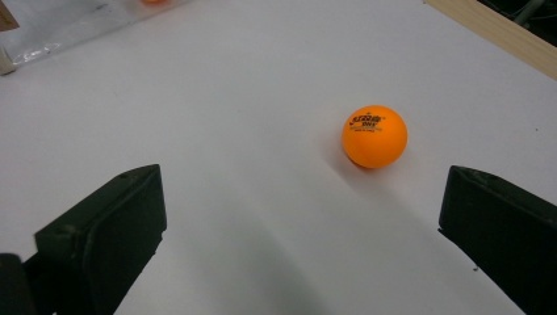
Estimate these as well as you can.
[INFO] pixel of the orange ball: (x=373, y=138)
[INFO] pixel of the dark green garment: can't see any dark green garment
